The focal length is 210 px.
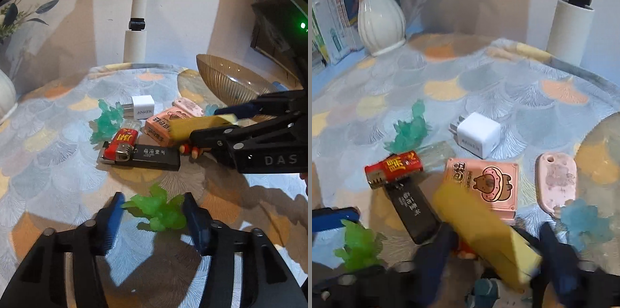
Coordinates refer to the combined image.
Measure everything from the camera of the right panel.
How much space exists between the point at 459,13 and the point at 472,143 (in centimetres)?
33.4

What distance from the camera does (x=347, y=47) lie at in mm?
385

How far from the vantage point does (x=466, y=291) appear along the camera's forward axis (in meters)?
0.12

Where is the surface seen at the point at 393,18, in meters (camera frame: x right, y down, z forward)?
(-0.138, -0.243, 0.293)

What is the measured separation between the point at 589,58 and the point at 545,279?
324mm

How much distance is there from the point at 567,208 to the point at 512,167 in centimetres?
5.1

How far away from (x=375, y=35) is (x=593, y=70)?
37.7cm

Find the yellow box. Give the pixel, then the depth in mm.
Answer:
[487,231], 104 mm

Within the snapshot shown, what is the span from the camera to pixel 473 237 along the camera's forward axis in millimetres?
106

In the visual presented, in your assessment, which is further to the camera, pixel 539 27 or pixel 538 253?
pixel 539 27

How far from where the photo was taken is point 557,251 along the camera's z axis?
8.1 cm

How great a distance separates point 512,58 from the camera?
241mm

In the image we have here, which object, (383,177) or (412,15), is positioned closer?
(383,177)

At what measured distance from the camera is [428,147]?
0.19m

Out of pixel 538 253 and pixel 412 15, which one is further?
pixel 412 15

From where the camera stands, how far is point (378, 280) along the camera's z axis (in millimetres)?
70

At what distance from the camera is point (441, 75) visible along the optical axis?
256mm

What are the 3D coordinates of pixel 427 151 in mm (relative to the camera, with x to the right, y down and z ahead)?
(-35, -3, 184)
